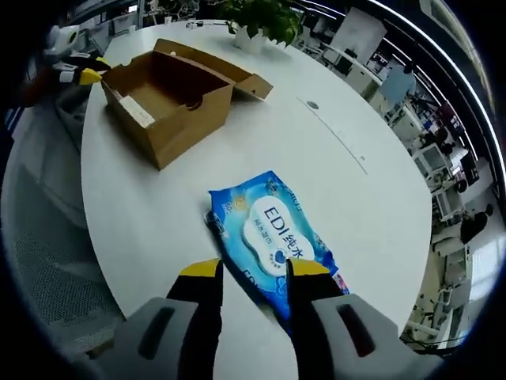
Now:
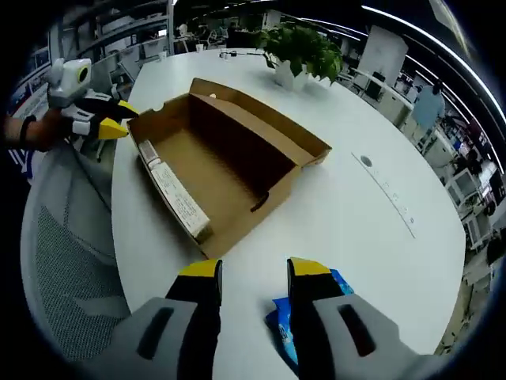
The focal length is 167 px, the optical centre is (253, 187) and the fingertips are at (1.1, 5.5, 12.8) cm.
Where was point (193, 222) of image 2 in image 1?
[146, 122]
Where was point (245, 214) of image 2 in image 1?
[184, 111]
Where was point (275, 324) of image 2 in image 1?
[211, 218]
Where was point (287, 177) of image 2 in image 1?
[221, 93]
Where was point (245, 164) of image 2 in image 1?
[193, 97]
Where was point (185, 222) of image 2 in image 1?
[140, 123]
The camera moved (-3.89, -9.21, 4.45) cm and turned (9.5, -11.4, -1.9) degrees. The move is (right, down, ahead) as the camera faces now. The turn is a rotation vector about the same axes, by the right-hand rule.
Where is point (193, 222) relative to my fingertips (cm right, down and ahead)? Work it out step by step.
Same point in image 1: (146, 122)
Lens distortion: too large to triangulate
Estimated depth ≈ 17.5 cm
Right of the camera ≈ -6.7 cm
Down from the camera ≈ 4.0 cm
From the fingertips = (right, down, depth) − fingertips = (-6.7, 4.0, 17.5) − (1.1, 5.5, 12.8) = (-7.8, -1.5, 4.7) cm
Is that point where the fingertips would close? no
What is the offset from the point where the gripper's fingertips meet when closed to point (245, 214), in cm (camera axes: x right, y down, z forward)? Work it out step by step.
Same point in image 1: (184, 111)
Lens distortion: too large to triangulate
Estimated depth ≈ 16.6 cm
Right of the camera = (x − centre x) × depth / focal length = (245 − 253) × 16.6 / 167 = -0.8 cm
Down from the camera = (y − centre y) × depth / focal length = (214 − 187) × 16.6 / 167 = 2.7 cm
From the fingertips = (right, down, depth) − fingertips = (-0.8, 2.7, 16.6) − (1.1, 5.5, 12.8) = (-1.9, -2.8, 3.8) cm
Is that point where the fingertips would close? no
